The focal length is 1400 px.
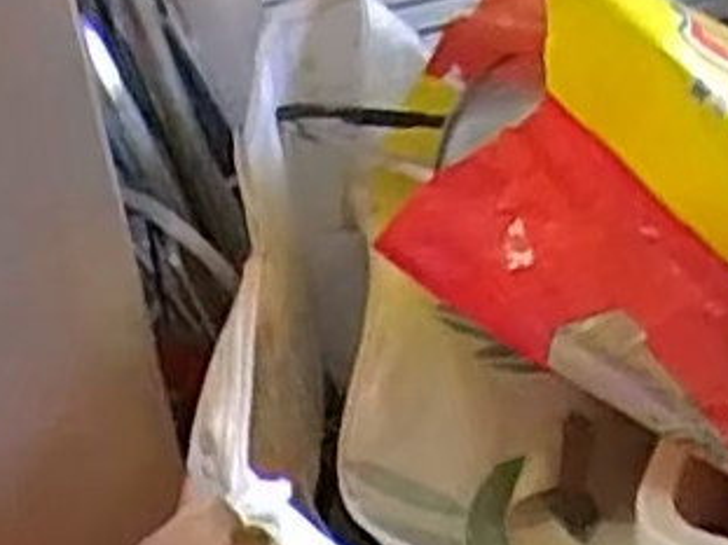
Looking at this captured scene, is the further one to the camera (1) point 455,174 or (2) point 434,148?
(2) point 434,148

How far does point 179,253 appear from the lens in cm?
75.6

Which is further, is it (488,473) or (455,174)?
(488,473)

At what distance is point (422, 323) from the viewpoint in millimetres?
679

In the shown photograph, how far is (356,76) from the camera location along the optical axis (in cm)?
81.9

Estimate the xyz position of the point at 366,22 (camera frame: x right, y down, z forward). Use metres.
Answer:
(0.002, -0.137, 0.779)

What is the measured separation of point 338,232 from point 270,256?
0.632 feet

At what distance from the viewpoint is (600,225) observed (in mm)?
603

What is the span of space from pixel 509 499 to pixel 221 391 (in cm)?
17.9

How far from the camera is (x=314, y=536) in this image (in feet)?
1.872

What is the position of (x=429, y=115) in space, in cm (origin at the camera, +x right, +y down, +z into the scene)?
(3.7, -8.8, 79.4)

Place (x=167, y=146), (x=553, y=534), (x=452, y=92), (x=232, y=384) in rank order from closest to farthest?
1. (x=232, y=384)
2. (x=553, y=534)
3. (x=452, y=92)
4. (x=167, y=146)

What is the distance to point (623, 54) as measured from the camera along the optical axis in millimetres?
536

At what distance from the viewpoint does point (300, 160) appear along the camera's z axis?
0.819 meters

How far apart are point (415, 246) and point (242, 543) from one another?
144 millimetres

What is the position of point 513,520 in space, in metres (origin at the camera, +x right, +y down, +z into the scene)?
(0.074, 0.123, 0.693)

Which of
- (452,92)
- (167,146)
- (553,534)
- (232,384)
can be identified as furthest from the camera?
(167,146)

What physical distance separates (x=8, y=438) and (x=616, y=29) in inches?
13.09

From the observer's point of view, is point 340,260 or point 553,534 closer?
point 553,534

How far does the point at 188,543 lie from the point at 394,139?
0.313 metres

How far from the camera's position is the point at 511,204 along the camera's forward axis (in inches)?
23.76

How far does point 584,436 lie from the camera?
2.406 ft

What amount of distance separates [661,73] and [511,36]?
0.200 meters
